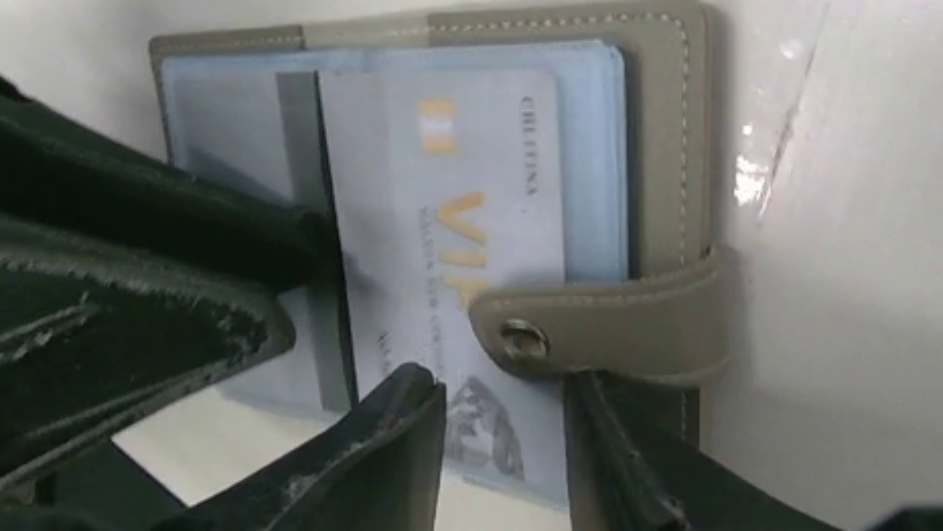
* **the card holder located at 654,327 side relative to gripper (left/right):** right
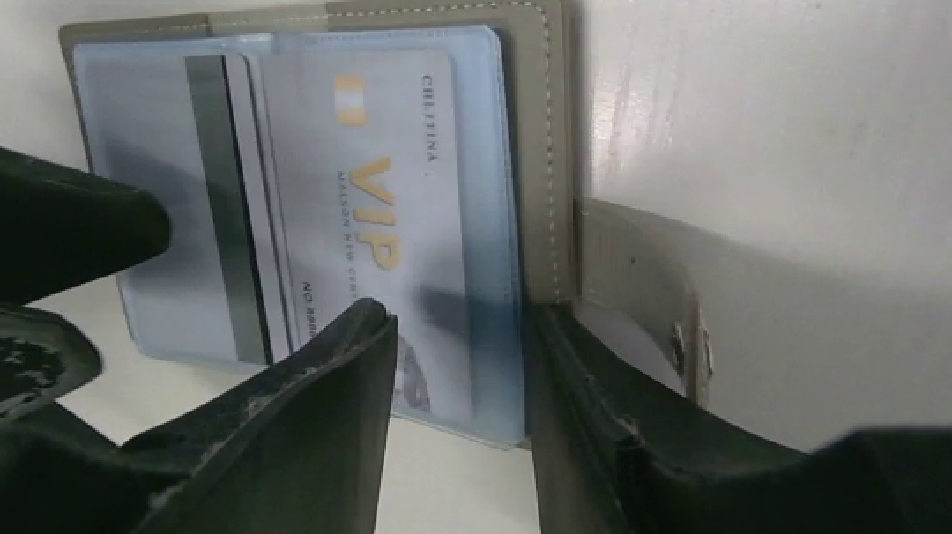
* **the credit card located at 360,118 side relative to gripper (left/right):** left
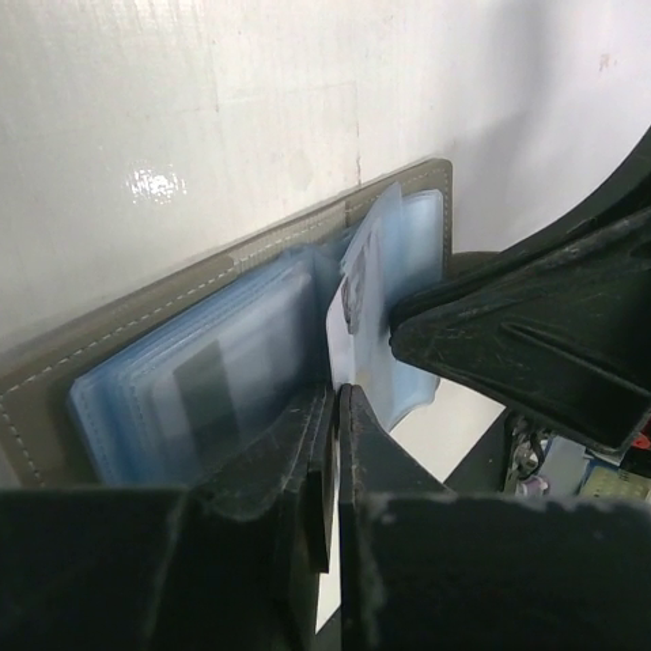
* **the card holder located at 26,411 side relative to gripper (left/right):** left
